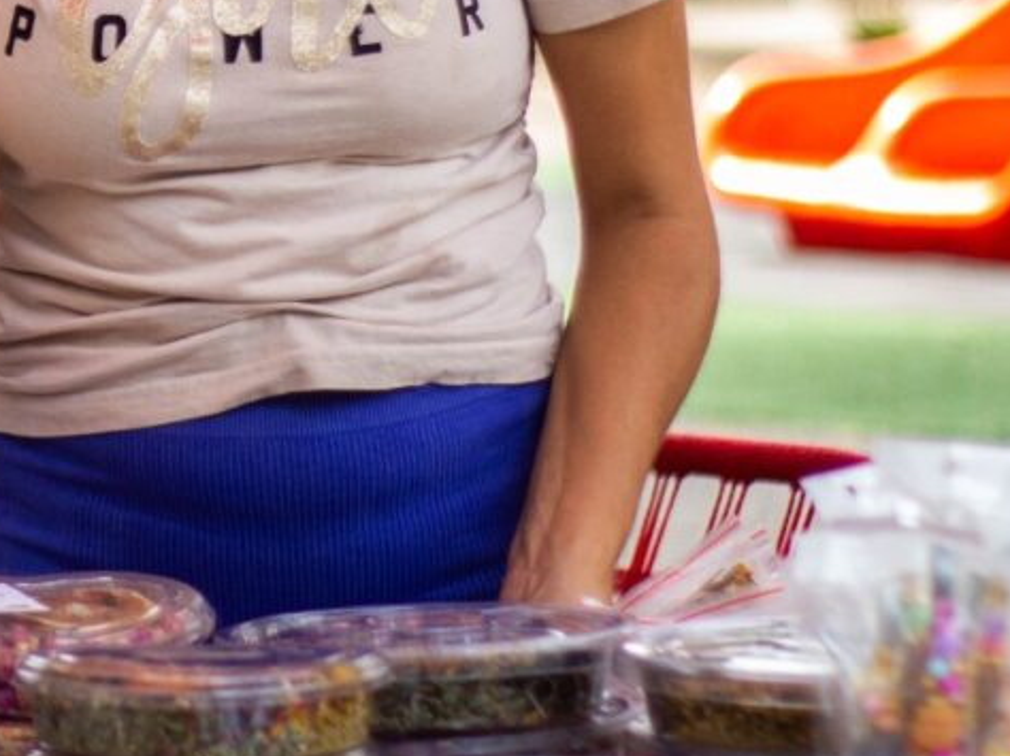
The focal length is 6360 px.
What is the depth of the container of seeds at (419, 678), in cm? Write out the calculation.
Opposite edges: (229, 635), (621, 632)
Actual size ≈ 17.9 cm
Size in pixels = √((621 - 229)² + (635 - 632)²) = 392 px
Distance from the camera = focal length · actual size / size in pixels = 6360 · 17.9 / 392 = 290.4 cm
